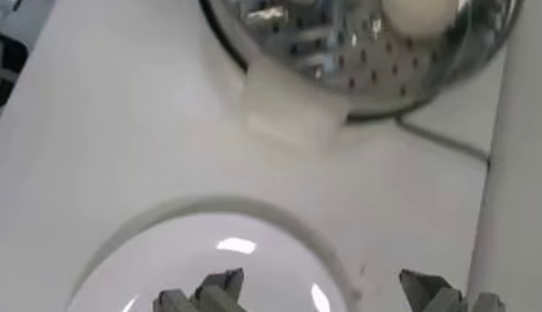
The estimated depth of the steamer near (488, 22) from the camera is 0.36 m.
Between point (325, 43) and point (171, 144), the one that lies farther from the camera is point (171, 144).
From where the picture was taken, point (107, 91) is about 0.50 m away.
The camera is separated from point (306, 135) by 0.53 m.
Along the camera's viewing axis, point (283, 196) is 0.50 m out.
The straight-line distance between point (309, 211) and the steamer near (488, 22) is 0.28 m.
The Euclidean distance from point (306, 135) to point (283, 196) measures 0.08 m.
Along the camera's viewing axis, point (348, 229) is 0.51 m out.
